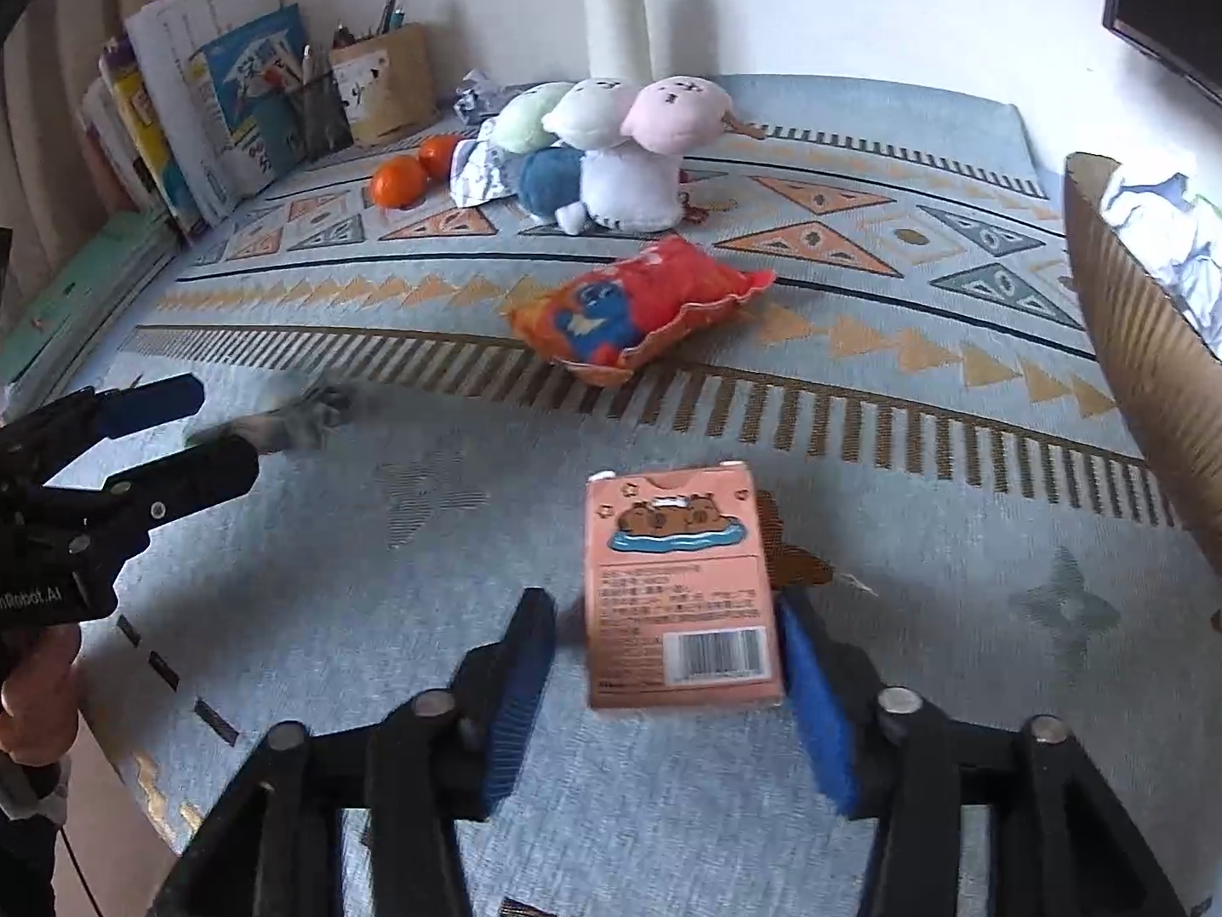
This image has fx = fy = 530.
### the depth at the pink capybara box, in inches? Answer in JSON.
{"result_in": 4}

### I want to know how far the patterned table cloth is from the camera. I need it in inches. Answer in JSON.
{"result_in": 4}

